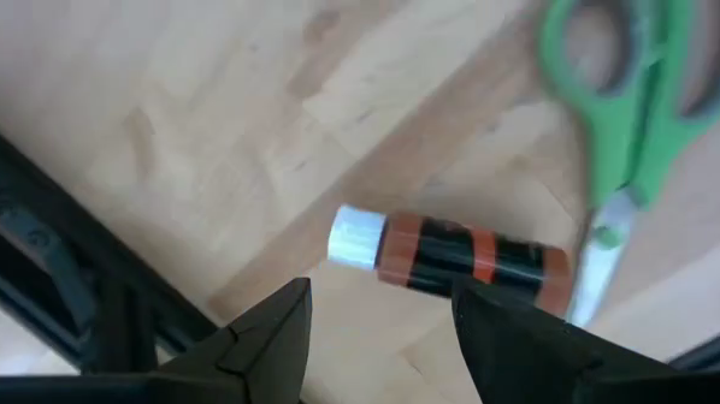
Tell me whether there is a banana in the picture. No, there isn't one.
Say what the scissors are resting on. The scissors are resting on a light wooden surface.
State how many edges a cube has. 12 edges
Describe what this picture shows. A black gripper is over a wooden surface holding a small brown bottle with a black label and white cap, beside a pair of green-handled scissors.
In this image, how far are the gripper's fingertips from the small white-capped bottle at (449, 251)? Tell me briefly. Distance is 71 mm.
